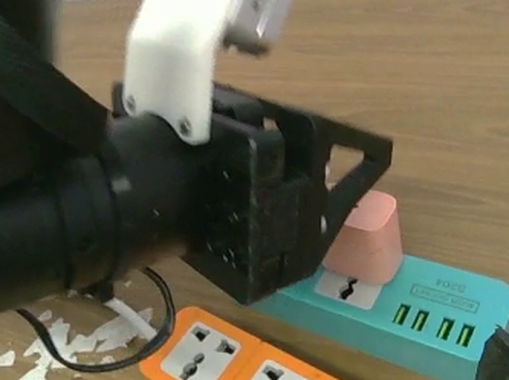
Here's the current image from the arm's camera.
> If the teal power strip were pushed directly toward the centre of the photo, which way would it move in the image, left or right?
left
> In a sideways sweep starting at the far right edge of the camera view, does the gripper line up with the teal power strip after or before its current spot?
before
